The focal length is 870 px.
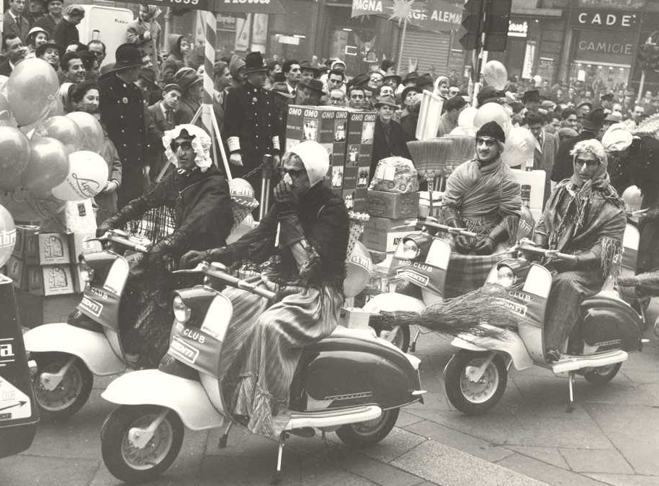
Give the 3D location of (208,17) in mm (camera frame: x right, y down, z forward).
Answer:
(-976, -1819, 6989)

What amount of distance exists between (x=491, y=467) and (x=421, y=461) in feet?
1.19

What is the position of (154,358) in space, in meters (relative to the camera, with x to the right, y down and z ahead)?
(-0.97, 0.64, 4.80)

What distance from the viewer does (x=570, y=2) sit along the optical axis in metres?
8.22

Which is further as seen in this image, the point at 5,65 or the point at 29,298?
the point at 5,65

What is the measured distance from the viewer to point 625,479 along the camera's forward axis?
15.1 feet

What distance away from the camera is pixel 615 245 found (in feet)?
18.5

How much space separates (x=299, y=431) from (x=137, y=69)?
412 centimetres

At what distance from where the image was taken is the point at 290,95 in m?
9.31

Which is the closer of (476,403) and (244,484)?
(244,484)

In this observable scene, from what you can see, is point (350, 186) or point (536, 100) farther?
point (536, 100)

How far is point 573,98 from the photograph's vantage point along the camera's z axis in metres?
11.2

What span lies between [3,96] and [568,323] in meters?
3.74

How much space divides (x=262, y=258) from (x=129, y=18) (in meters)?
7.61

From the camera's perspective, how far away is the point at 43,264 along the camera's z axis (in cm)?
559

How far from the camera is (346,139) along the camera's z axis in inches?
302

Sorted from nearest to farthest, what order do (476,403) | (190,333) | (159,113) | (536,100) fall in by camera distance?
(190,333), (476,403), (159,113), (536,100)

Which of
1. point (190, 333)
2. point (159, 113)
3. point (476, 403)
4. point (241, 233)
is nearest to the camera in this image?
point (190, 333)

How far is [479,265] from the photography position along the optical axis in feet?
19.5

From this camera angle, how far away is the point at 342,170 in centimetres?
771

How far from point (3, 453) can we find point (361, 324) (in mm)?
1899

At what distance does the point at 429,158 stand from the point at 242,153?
1.73 m

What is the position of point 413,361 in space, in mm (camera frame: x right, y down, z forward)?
(453, 634, 4651)
